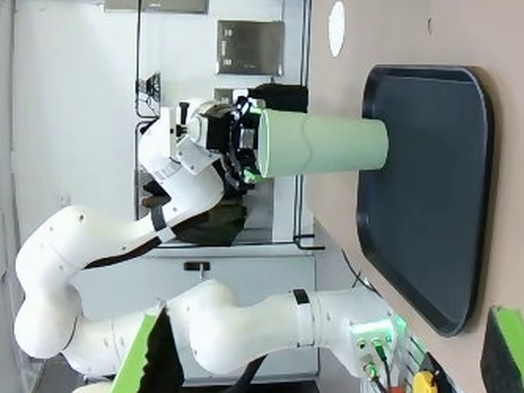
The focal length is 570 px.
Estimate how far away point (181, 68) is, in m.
4.21
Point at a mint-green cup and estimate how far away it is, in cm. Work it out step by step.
Location: (298, 143)
Edge pixels: (258, 143), (387, 143)
Apparent size = 387 - 258 = 129 px
Physical size ≈ 16.5 cm
Depth = focal length * physical size / apparent size = 570 * 16.5 / 129 = 72.9 cm
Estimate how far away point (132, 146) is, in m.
4.22
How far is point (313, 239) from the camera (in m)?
4.67
